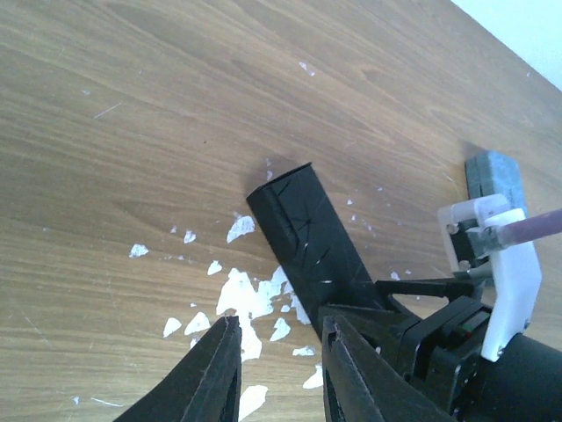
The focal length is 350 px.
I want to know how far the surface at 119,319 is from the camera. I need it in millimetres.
203 millimetres
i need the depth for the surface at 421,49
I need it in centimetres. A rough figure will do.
44 centimetres
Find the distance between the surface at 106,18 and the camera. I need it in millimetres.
242 millimetres
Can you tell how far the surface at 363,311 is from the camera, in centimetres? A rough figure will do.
21 centimetres
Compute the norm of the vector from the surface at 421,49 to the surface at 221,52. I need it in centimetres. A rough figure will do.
29 centimetres
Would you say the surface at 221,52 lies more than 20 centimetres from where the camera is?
yes
